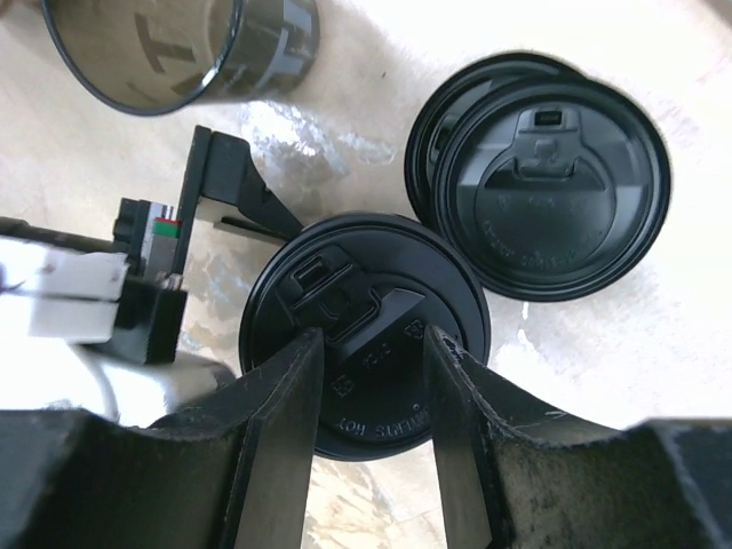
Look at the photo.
Does the camera see the spot at pixel (227, 241) from a shorter distance than the spot at pixel (634, 82)? True or false?
=> false
Does the camera see the spot at pixel (380, 273) from a shorter distance than the spot at pixel (577, 404)? True or false?
=> true
Does the camera see the spot at pixel (295, 405) from a shorter distance than the spot at pixel (97, 84)? True or false?
=> true
the camera and the spot at pixel (713, 113) more than 10 centimetres apart? True or false?
=> true
Estimate the real-world distance between the spot at pixel (380, 273) and the spot at pixel (295, 405). Round it.
=> 6 centimetres
The spot at pixel (634, 82) and the spot at pixel (97, 84): distance? Round it.
=> 22 centimetres
